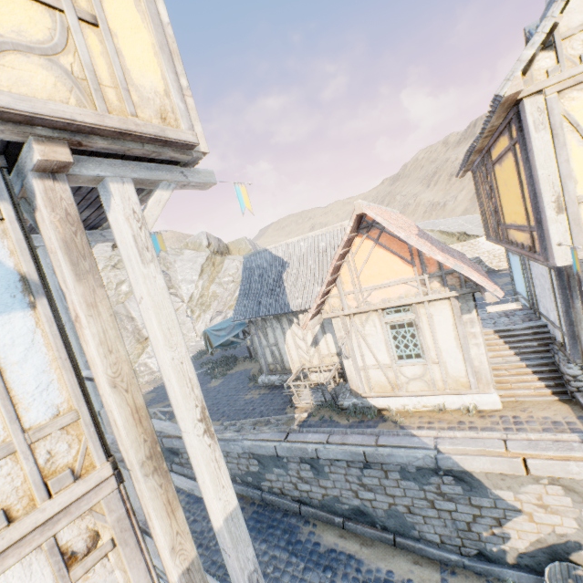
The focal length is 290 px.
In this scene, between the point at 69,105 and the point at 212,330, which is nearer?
the point at 69,105

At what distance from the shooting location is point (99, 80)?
2630 millimetres

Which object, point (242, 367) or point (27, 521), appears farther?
point (242, 367)

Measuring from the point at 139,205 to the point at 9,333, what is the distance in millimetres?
1616

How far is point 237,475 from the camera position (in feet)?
34.2

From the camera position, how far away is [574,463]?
19.2 ft

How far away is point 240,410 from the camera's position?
40.4 feet

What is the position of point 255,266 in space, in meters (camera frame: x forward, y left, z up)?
(15.00, 1.84, 1.26)

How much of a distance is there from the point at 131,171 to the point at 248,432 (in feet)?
30.1

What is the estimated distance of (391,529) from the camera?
26.7 feet

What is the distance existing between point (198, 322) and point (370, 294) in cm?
2759

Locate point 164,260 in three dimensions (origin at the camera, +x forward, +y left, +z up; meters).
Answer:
(37.99, 16.54, 4.04)

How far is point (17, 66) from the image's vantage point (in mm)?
2177

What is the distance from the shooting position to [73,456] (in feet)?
8.28

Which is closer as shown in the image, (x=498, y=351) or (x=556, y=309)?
(x=556, y=309)

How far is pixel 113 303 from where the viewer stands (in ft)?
115

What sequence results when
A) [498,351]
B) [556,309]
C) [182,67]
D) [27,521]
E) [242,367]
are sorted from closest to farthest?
[27,521], [182,67], [556,309], [498,351], [242,367]

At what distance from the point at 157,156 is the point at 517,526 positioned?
33.2 ft

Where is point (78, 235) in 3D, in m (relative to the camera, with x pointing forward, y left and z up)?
(2.64, 1.94, 0.50)

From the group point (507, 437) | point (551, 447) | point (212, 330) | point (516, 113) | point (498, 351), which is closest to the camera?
point (516, 113)

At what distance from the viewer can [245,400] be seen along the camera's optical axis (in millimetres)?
13057

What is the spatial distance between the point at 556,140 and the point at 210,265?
35.6 meters

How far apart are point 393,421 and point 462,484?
6.95 ft
